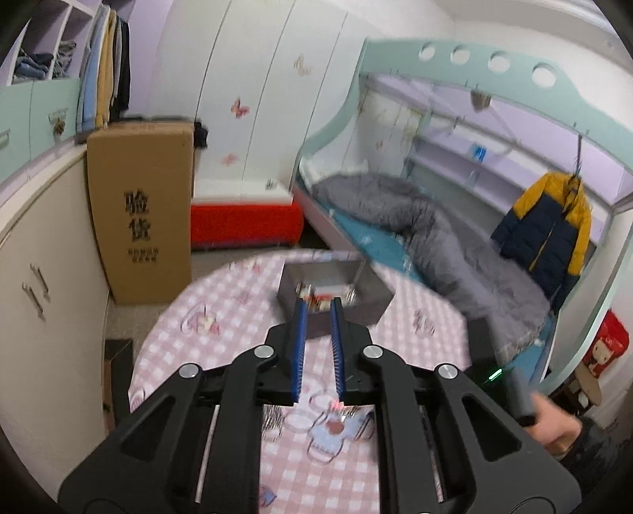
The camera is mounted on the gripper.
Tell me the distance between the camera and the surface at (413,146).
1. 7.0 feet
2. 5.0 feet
1
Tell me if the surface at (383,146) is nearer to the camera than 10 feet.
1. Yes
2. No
1
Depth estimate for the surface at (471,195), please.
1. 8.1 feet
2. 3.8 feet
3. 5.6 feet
3
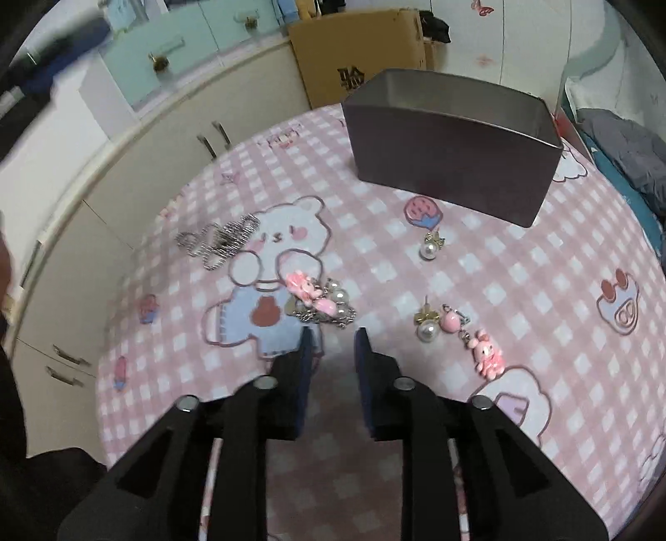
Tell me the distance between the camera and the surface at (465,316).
0.4 feet.
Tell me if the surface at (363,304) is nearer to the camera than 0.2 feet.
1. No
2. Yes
1
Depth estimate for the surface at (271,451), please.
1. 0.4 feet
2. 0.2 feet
1
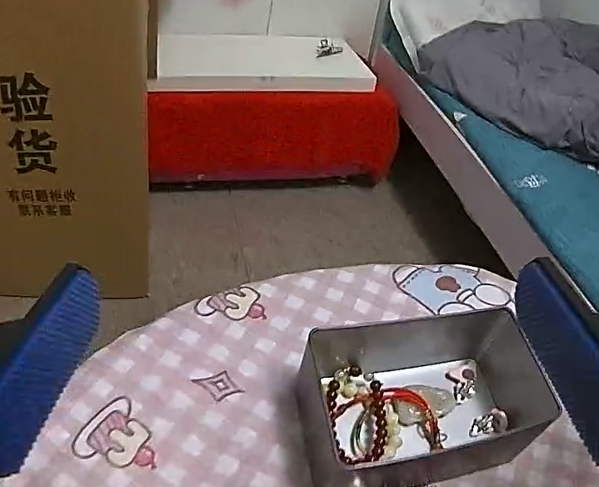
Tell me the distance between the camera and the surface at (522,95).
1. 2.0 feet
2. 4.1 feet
2
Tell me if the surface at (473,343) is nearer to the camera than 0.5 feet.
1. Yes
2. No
2
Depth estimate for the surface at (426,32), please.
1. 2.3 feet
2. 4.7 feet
2
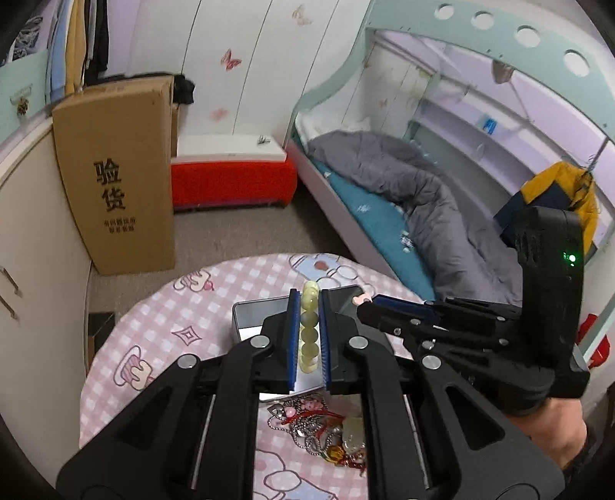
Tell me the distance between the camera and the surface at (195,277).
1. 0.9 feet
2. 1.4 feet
1
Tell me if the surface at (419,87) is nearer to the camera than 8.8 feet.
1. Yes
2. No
1
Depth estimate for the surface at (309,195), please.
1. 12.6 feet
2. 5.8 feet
2
